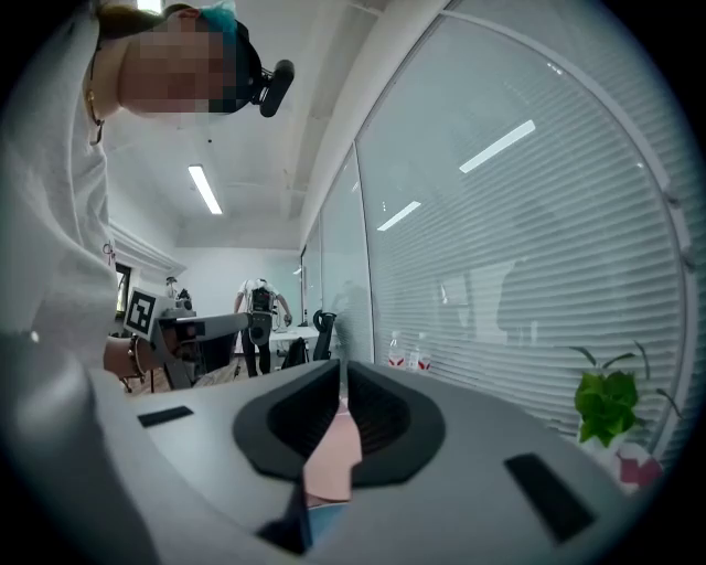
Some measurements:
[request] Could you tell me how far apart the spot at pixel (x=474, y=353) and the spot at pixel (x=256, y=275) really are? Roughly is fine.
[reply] 13 ft.
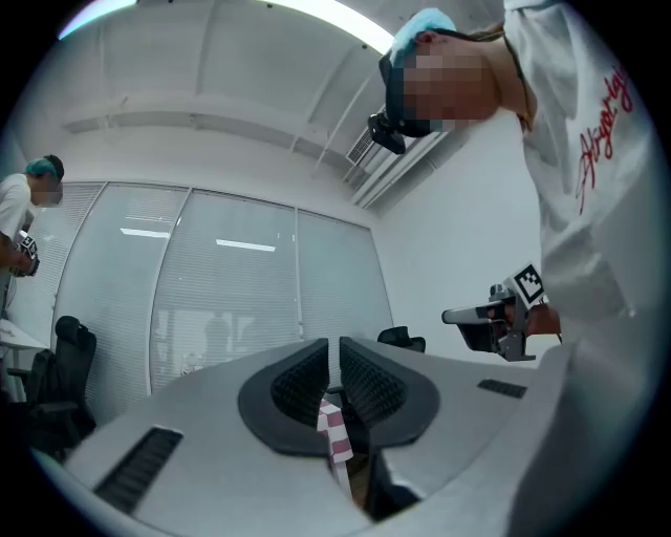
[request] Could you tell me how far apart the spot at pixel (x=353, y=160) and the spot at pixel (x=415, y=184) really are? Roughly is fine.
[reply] 3 ft.
